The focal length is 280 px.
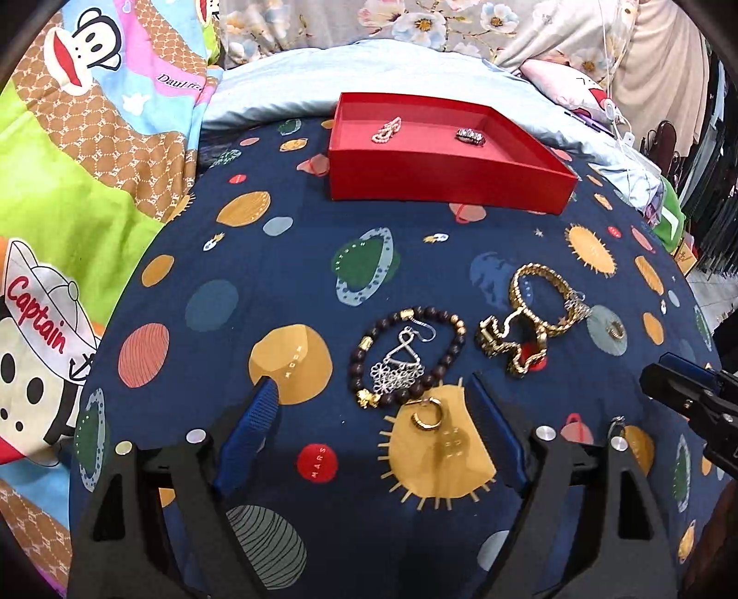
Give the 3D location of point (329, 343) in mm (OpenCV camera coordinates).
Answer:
(-22, 25, 157)

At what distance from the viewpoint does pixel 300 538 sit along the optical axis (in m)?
0.09

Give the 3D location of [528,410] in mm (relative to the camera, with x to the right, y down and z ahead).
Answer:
(91, 63, 134)

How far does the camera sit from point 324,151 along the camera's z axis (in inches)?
11.91

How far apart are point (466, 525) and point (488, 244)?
7.71 inches

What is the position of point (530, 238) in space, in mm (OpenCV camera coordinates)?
(143, -54, 219)

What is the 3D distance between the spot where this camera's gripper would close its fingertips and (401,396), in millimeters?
23

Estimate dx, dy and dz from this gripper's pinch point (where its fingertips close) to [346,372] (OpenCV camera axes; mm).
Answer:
(-12, 4, 16)

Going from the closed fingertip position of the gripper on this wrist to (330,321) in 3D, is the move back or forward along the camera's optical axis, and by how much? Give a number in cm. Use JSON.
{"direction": "forward", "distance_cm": 3.5}

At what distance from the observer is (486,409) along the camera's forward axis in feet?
0.30

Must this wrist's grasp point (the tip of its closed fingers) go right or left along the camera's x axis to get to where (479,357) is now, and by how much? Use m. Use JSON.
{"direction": "right", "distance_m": 0.065}

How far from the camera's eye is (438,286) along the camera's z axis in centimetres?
18.4

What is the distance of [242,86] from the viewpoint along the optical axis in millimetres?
430

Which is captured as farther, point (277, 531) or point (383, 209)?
point (383, 209)

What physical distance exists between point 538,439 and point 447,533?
0.252 feet

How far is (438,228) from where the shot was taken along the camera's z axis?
219mm

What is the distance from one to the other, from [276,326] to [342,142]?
26.3cm

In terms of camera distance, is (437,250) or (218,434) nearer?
(218,434)

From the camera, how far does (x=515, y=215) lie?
23.7cm

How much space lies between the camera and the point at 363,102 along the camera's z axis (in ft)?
1.14

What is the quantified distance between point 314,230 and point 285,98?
1.040 ft

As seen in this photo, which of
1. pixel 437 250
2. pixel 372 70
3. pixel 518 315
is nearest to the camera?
pixel 518 315

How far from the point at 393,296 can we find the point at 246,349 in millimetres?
95

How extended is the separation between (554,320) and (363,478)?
0.532ft

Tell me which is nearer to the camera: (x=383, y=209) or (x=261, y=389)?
(x=261, y=389)

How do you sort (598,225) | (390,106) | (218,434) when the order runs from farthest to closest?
(390,106), (598,225), (218,434)

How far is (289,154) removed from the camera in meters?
0.30
